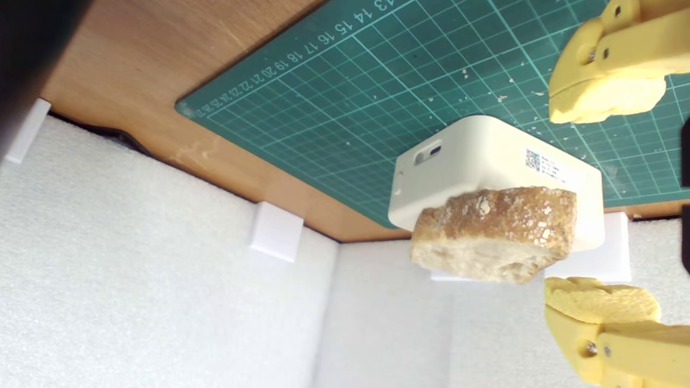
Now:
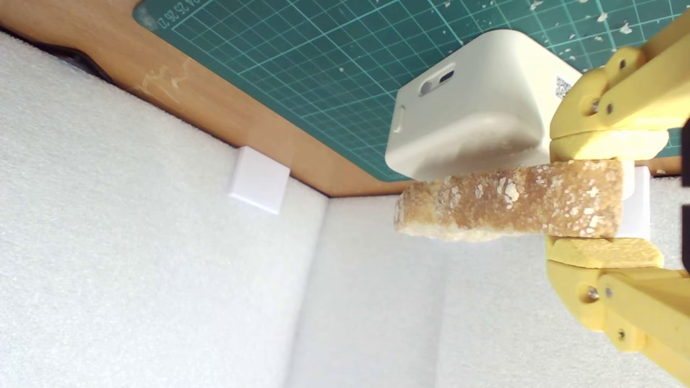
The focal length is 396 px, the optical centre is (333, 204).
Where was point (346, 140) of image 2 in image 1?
[354, 195]
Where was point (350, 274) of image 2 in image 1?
[363, 317]
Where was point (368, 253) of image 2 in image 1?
[378, 295]
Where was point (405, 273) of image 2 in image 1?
[414, 314]
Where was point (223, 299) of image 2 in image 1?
[245, 345]
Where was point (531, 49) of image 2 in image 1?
[503, 128]
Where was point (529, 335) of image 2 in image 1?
[530, 370]
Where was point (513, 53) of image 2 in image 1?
[489, 132]
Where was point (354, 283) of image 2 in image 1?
[367, 325]
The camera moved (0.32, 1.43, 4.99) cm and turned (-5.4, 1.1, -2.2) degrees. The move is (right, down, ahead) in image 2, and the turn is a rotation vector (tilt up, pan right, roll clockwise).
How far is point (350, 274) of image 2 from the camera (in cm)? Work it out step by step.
Match in image 1: (363, 317)
Lens distortion: small
With the camera's turn undone = (363, 317) rotated by (5.4, -1.1, 2.2) degrees = (351, 278)
Parallax in y = 278 - 274 = 4 px, too small to triangulate
Depth ≈ 54.1 cm
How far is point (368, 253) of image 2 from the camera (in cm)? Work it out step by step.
Match in image 1: (378, 295)
Lens distortion: small
With the camera's turn undone = (378, 295) rotated by (5.4, -1.1, 2.2) degrees = (367, 258)
Parallax in y = 258 - 253 = 5 px, too small to triangulate
Depth ≈ 53.3 cm
